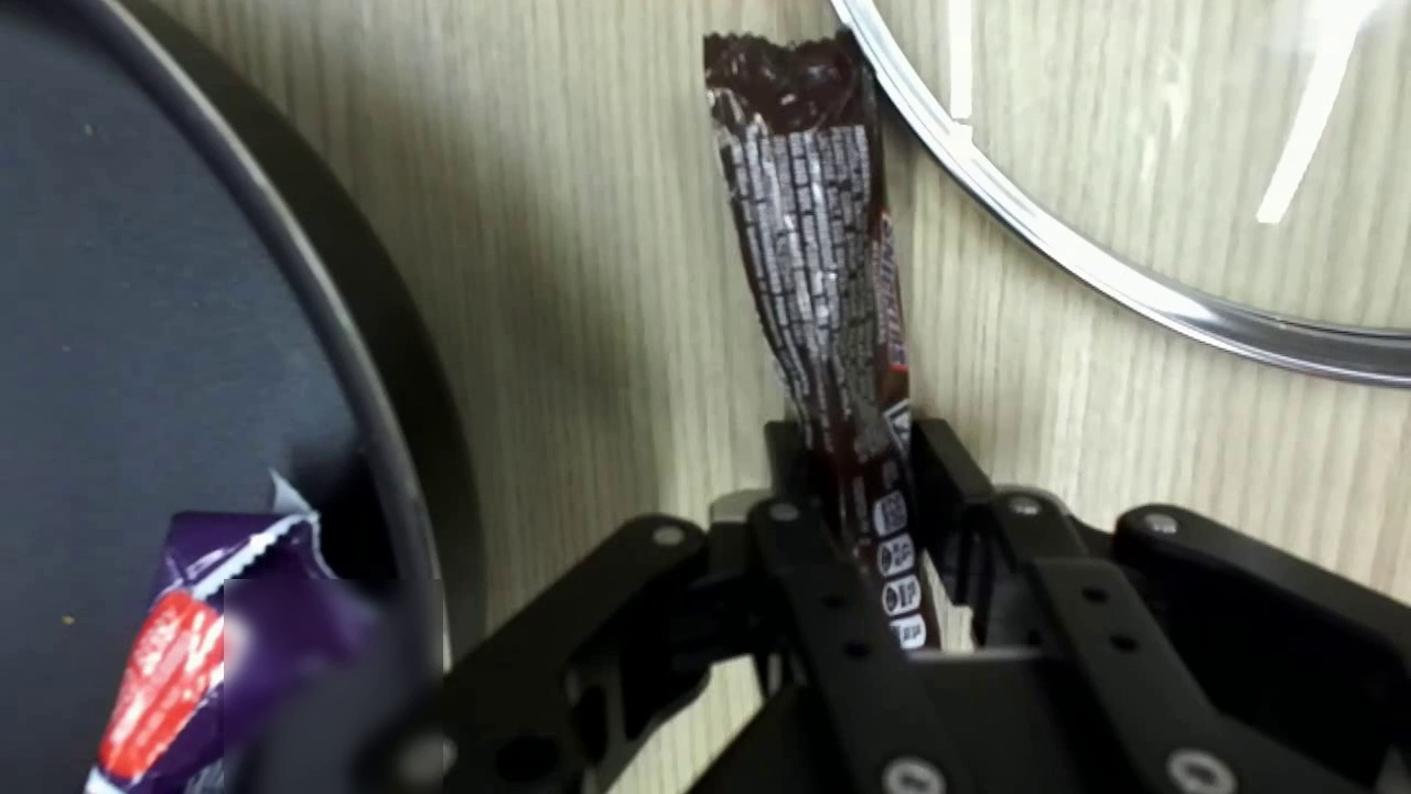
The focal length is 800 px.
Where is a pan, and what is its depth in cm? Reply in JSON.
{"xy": [167, 309], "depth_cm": 17.9}
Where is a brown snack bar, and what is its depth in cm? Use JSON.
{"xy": [816, 276], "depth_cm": 14.1}
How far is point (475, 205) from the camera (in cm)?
17.3
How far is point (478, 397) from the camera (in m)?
0.182
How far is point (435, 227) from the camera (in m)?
0.175
